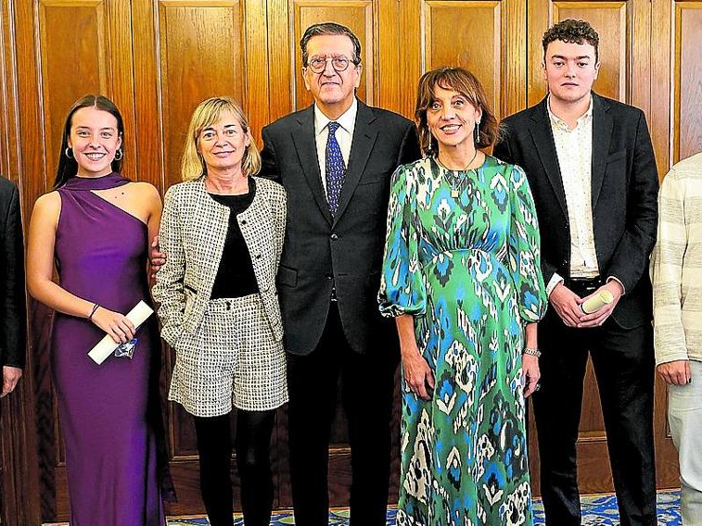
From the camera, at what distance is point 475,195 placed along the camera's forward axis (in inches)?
99.3

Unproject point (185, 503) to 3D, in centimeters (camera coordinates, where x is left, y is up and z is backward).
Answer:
(64, -94, -360)

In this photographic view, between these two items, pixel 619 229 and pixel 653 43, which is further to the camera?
pixel 653 43

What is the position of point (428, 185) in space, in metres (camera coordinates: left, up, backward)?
(-0.22, 0.22, -2.55)

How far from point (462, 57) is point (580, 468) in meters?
1.70

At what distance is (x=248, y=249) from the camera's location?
8.68ft

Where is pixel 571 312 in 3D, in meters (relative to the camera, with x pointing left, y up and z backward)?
(-0.66, -0.15, -2.66)

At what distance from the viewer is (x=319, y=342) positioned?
2706 millimetres

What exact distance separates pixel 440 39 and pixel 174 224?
1353 millimetres

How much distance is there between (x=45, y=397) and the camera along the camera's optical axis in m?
3.51

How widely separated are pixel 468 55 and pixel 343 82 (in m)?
0.86

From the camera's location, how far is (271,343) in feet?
8.77

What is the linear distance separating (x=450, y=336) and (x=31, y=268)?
1257 mm

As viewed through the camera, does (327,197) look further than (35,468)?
No

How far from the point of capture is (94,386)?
9.06ft

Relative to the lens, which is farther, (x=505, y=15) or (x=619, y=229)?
(x=505, y=15)

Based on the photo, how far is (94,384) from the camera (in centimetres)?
276

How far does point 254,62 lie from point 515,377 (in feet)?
5.24

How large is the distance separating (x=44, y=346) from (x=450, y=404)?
1716mm

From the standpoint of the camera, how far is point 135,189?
2829 mm

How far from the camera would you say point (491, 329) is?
2.49 m
